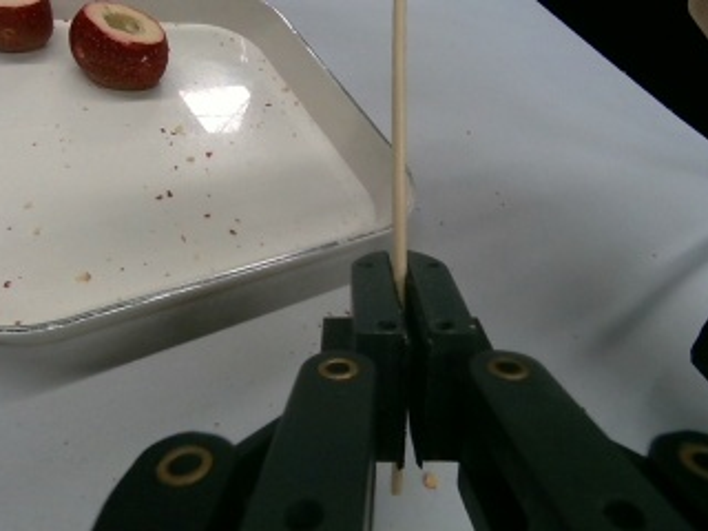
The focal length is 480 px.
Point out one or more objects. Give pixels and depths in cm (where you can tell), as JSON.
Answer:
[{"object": "thin wooden skewer", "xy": [399, 133]}, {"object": "tray", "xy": [151, 297], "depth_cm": 11.2}]

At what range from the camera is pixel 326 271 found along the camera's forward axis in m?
0.160

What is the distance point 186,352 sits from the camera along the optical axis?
0.127 m

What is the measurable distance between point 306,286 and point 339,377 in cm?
8.7

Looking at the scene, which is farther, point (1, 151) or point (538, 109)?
point (538, 109)

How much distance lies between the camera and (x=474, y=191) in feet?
0.724

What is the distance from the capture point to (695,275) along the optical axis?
0.803ft

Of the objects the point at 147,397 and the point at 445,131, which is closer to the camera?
the point at 147,397

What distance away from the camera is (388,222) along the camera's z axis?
17.4cm

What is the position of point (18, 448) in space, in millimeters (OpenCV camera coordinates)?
(-72, 39, 101)

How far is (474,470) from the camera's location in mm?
71

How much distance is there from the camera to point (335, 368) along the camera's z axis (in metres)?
0.072

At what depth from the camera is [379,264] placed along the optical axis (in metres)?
0.098

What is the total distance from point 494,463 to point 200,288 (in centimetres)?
8.3

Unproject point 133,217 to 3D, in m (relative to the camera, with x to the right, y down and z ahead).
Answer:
(-0.066, -0.014, 0.142)

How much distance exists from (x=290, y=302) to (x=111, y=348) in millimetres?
51

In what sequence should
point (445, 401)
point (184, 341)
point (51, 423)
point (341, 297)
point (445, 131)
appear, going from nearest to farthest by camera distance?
point (445, 401) → point (51, 423) → point (184, 341) → point (341, 297) → point (445, 131)

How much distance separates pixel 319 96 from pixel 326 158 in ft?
0.100
